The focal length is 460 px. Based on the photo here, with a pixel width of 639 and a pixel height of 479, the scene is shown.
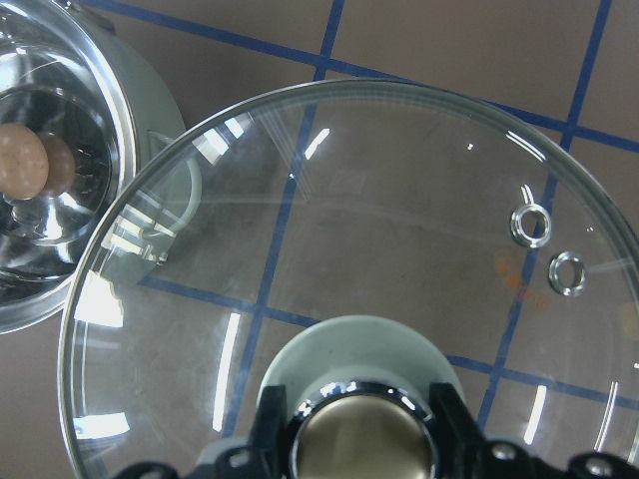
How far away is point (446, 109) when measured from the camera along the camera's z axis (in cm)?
22.0

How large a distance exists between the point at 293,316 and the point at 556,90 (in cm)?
31.4

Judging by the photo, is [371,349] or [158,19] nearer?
[371,349]

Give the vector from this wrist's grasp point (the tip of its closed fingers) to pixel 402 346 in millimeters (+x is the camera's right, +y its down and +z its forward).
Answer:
(17, -21, 4)

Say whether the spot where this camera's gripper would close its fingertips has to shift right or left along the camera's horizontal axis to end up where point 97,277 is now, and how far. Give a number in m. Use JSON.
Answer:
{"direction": "left", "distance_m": 0.117}

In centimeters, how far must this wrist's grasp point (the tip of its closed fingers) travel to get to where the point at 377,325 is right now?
3.0

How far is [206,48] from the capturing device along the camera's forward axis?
1.366 feet

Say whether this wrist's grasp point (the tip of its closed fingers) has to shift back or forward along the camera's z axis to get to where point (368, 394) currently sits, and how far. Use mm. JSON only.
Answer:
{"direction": "back", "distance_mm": 25}

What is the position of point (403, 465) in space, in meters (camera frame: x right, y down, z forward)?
(0.022, 0.064, 0.129)

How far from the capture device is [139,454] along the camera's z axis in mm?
214

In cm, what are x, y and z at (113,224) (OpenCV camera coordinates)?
(-9.6, -0.6, 20.9)

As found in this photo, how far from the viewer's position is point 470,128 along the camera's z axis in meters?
0.226

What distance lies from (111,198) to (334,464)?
1.067ft

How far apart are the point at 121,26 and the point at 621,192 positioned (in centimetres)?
48.5

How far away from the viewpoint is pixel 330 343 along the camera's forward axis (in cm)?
16.4

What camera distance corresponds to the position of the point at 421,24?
1.362ft

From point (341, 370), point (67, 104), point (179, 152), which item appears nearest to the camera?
point (341, 370)

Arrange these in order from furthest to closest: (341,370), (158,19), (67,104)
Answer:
1. (158,19)
2. (67,104)
3. (341,370)

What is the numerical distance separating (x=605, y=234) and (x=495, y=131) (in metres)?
0.073

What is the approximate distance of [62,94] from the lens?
376 mm

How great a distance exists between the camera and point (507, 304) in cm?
39.4

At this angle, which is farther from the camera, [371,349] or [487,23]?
[487,23]

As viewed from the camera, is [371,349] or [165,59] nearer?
[371,349]

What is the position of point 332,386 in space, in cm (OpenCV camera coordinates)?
(0.2, 4.6, 14.0)

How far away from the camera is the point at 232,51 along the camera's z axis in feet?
1.367

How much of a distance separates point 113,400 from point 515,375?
0.358m

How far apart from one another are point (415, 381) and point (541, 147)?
13.5cm
